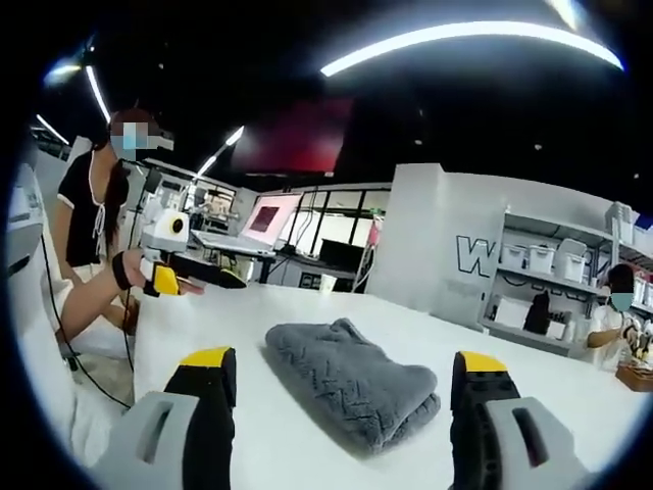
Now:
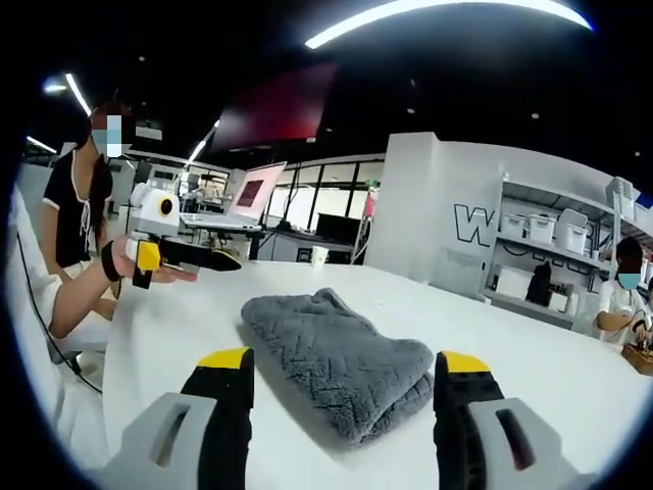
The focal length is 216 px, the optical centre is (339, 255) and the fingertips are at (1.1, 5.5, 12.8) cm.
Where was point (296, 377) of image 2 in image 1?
[328, 395]
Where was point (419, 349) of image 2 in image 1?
[426, 373]
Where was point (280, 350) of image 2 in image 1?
[311, 373]
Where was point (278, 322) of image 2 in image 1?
[306, 348]
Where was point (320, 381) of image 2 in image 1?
[351, 398]
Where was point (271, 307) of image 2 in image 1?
[297, 334]
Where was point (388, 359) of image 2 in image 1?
[402, 381]
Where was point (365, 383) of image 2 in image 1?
[388, 398]
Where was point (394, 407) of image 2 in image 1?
[408, 420]
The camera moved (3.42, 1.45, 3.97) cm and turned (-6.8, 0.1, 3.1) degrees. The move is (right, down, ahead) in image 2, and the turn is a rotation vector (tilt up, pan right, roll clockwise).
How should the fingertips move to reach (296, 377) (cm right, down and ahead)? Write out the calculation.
Same point in image 1: (328, 395)
Lens distortion: too large to triangulate
Estimated depth ≈ 17.0 cm
Right of the camera ≈ -3.9 cm
Down from the camera ≈ 11.0 cm
Offset = (right, down, depth) − fingertips = (-3.9, 11.0, 17.0) − (1.1, 5.5, 12.8) = (-5.0, 5.5, 4.2) cm
Between the fingers? no
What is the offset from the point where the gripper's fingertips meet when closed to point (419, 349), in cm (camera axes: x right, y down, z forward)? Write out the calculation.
Same point in image 1: (426, 373)
Lens distortion: too large to triangulate
Estimated depth ≈ 24.3 cm
Right of the camera ≈ 10.3 cm
Down from the camera ≈ 12.0 cm
Offset = (right, down, depth) − fingertips = (10.3, 12.0, 24.3) − (1.1, 5.5, 12.8) = (9.2, 6.5, 11.5) cm
Between the fingers? no
